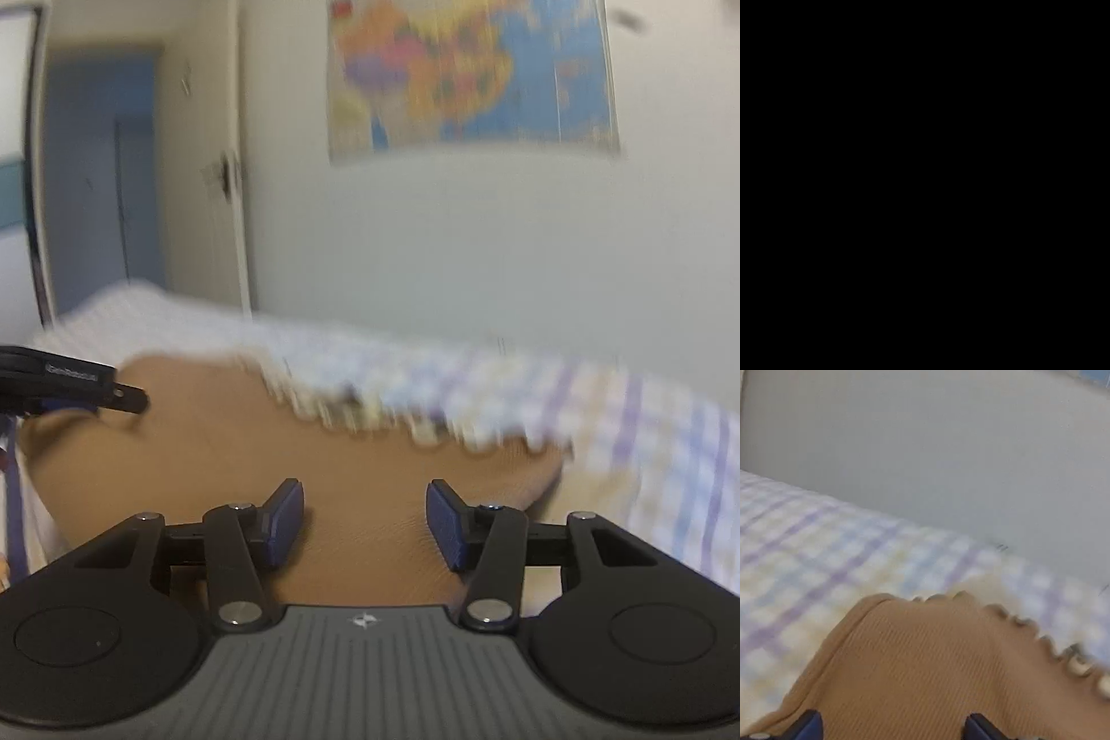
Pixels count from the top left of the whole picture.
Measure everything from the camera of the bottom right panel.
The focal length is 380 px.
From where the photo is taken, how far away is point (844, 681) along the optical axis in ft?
0.52

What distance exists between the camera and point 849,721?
0.14 m

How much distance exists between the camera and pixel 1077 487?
3.401 ft

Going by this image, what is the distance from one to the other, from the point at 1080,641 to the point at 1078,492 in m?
0.83

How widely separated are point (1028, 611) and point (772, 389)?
4.624ft

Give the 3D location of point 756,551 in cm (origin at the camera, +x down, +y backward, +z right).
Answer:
(-0.9, -39.1, -18.5)

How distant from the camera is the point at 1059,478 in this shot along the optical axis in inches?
41.37

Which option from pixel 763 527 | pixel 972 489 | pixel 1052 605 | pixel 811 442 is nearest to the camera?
pixel 1052 605

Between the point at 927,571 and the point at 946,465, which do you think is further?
the point at 946,465

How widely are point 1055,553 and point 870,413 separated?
0.76m

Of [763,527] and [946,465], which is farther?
[946,465]

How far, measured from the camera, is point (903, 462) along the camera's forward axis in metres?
1.24

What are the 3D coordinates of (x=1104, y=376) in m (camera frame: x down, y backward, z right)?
(-0.532, -0.910, 0.510)

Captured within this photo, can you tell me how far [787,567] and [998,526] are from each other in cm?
88.0

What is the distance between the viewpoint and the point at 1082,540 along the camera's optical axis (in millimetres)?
1064

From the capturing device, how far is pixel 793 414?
1.33m

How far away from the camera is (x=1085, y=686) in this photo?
0.22 metres
